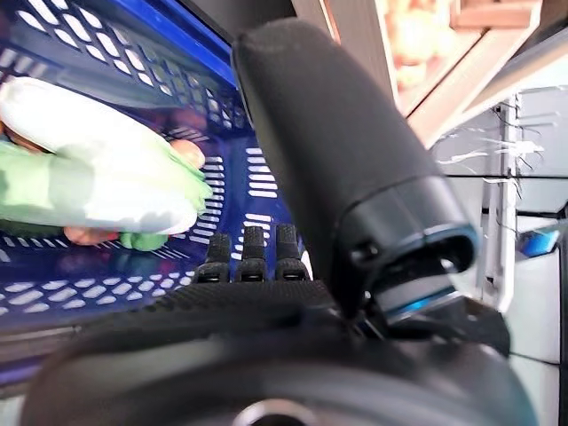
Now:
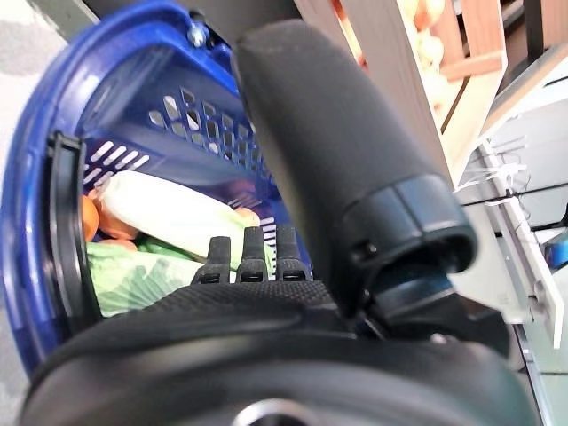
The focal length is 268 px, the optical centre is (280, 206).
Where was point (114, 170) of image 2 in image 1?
[16, 75]
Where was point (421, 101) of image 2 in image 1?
[383, 53]
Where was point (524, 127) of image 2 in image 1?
[560, 103]
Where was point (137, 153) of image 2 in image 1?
[31, 59]
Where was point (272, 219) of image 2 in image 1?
[220, 159]
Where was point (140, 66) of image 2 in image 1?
out of view
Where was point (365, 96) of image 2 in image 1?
on the gripper
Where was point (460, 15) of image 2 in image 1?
out of view
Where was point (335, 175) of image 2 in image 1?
on the gripper
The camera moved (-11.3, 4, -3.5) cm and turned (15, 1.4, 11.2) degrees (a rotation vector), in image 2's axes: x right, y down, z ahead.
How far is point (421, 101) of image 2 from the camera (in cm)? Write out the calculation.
Same point in image 1: (383, 53)
Lens distortion: small
Without the rotation = (383, 53) rotated by (-15, -1.4, -11.2) degrees = (343, 122)
Parallax in x = 343 − 421 = -78 px
Pixels from centre = 343 − 280 = 63 px
Depth = (focal length × move right − pixels from centre × move ahead) / parallax = (268 × (-11.3) − 63 × (-3.5)) / (-78) = (-3028.4 − (-220.5)) / (-78) = -2807.9 / (-78) = 36.0 cm
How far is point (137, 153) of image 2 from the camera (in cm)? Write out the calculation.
Same point in image 1: (31, 59)
Lens distortion: small
Without the rotation = (31, 59) rotated by (-15, -1.4, -11.2) degrees = (23, 185)
Parallax in x = 23 − 137 = -114 px
Pixels from centre = 23 − 280 = -257 px
Depth = (focal length × move right − pixels from centre × move ahead) / parallax = (268 × (-11.3) − (-257) × (-3.5)) / (-114) = (-3028.4 − 899.5) / (-114) = -3927.9 / (-114) = 34.5 cm
